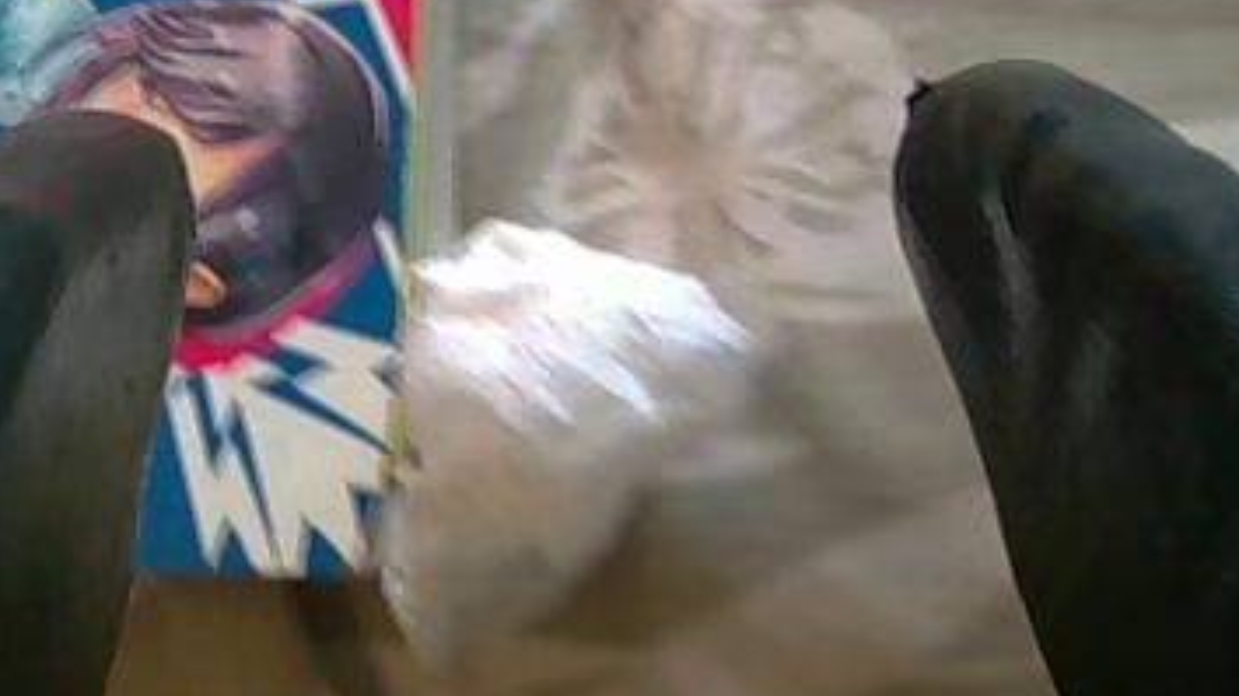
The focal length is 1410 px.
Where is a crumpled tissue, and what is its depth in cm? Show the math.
Position in the image: (544, 403)
Edges: (371, 556), (653, 265)
Size in pixels = sqrt((653 - 371)^2 + (556 - 265)^2) = 405 px
Actual size: about 5.2 cm
Depth = focal length * actual size / size in pixels = 1410 * 5.2 / 405 = 18.1 cm
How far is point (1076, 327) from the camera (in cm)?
7.5
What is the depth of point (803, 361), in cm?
18.0
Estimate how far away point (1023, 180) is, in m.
0.081
